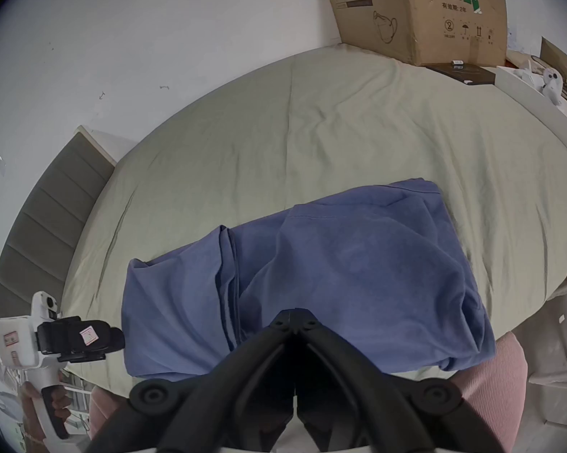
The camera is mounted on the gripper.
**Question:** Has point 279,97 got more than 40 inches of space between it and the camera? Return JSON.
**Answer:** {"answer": false}

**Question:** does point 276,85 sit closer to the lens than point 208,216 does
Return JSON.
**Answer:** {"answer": false}

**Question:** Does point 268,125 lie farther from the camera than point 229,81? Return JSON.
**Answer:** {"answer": false}

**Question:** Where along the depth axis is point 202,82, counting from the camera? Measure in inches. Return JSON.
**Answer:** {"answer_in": 32.2}

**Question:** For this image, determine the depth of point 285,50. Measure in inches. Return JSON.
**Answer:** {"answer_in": 29.9}

